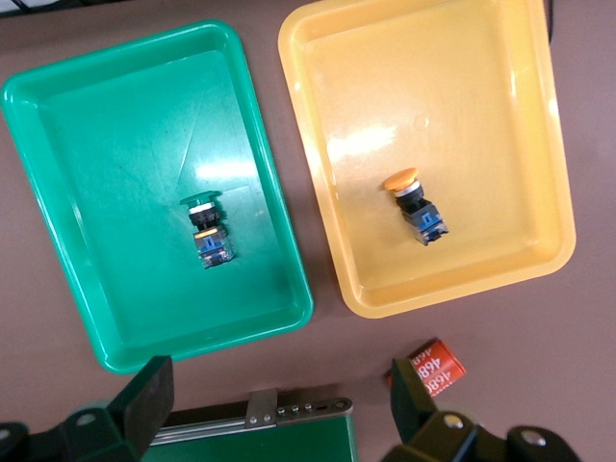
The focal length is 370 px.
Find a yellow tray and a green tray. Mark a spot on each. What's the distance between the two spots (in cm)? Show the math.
Yellow tray: at (437, 87), depth ≈ 40.1 cm
Green tray: at (129, 129), depth ≈ 40.2 cm
Difference in the image plane ≈ 33.7 cm
Depth difference = 40.2 - 40.1 = 0.1 cm
Straight-line distance = sqrt(difference in the image plane^2 + depth difference^2) = sqrt(33.7^2 + 0.1^2) = 33.7 cm
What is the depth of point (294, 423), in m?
0.385
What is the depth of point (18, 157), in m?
0.404
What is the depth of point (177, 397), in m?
0.450
